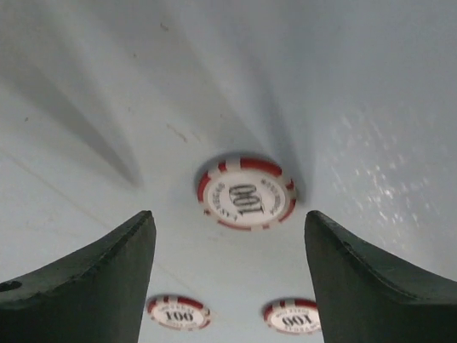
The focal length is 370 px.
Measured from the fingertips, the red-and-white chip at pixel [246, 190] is 0.6 inches away.
